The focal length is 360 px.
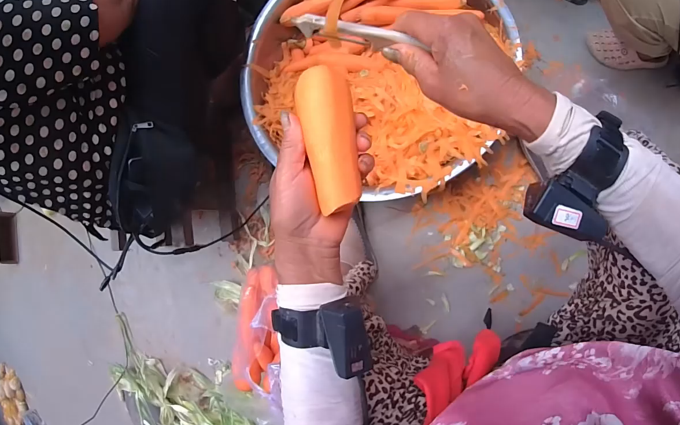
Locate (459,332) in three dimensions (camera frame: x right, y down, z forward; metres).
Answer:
(0.252, 0.260, 0.703)

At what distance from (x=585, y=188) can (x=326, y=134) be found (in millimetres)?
206

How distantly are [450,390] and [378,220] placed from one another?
1.398ft

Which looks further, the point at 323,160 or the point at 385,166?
the point at 385,166

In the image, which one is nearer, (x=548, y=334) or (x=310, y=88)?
(x=310, y=88)

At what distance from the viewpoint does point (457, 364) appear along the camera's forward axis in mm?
439

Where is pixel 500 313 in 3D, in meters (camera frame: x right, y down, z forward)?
(0.336, 0.216, 0.674)

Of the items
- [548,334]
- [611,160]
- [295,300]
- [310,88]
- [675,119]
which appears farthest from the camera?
[675,119]

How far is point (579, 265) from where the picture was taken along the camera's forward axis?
2.037 feet

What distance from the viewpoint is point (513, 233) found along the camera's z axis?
2.216 feet

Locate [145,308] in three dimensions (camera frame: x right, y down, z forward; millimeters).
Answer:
(-627, 309, 991)

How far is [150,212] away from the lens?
1.747 ft

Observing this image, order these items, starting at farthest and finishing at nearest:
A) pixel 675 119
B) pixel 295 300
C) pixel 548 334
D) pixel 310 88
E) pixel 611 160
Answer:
pixel 675 119, pixel 548 334, pixel 295 300, pixel 310 88, pixel 611 160

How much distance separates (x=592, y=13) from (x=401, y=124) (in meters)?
0.596

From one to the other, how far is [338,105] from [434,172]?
346 millimetres

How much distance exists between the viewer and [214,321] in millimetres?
915

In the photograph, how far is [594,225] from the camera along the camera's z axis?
21.7cm

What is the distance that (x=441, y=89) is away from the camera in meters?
0.235

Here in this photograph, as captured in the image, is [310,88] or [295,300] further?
[295,300]

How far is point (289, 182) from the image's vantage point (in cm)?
28.4

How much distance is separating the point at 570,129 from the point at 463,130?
37.9 cm

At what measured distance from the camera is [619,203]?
0.206 m

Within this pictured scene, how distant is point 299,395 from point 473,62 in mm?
313
